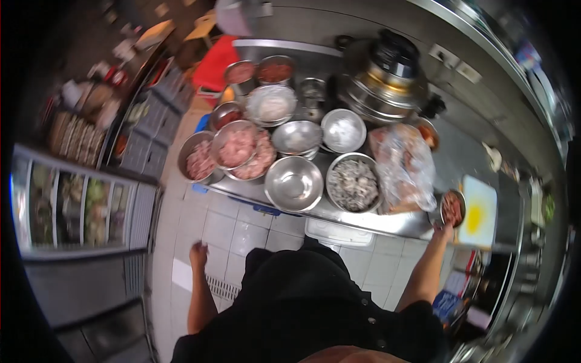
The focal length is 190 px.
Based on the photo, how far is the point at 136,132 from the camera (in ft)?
3.89

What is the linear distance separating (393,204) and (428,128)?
1.496 ft

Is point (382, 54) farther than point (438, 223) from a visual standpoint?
No

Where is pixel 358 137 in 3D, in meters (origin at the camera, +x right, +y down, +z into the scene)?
(0.216, -0.164, 0.623)

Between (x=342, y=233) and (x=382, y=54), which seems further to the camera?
(x=342, y=233)

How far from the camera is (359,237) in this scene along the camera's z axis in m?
1.13

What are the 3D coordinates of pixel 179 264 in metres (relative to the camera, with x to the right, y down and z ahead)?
(-1.212, 0.829, 1.489)

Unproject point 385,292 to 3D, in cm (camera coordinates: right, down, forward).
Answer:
(89.4, 111.0, 150.3)

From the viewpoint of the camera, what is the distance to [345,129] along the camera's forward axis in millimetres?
674

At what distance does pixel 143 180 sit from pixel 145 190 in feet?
0.35

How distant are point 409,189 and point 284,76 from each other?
0.69 metres

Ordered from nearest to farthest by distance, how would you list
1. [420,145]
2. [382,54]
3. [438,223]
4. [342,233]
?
1. [382,54]
2. [420,145]
3. [438,223]
4. [342,233]

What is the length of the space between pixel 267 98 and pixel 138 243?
73.53 inches

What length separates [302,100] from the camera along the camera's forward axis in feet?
2.56

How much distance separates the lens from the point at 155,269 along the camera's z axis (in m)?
1.44

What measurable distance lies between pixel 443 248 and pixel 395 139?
40.1 cm

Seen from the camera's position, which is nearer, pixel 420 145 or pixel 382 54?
pixel 382 54

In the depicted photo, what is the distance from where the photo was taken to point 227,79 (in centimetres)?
72.7

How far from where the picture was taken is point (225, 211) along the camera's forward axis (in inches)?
62.33

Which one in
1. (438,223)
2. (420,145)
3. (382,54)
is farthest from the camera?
(438,223)

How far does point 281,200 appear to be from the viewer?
1.876 ft

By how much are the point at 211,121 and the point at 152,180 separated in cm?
137.3

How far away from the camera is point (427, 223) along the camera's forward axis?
660mm
